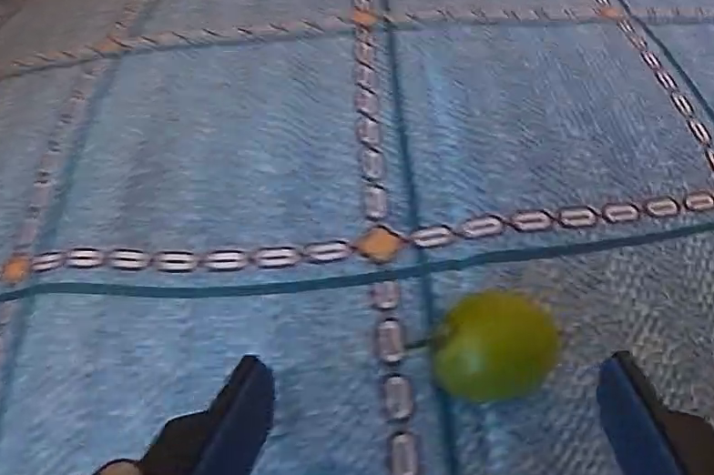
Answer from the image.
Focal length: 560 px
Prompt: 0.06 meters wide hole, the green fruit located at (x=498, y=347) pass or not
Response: Yes.

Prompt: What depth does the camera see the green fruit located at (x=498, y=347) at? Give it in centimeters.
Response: 12.5 centimeters.

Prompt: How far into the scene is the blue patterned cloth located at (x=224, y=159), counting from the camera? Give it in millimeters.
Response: 187 millimeters.

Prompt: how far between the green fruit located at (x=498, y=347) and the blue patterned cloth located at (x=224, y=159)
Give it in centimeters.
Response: 11.9 centimeters.

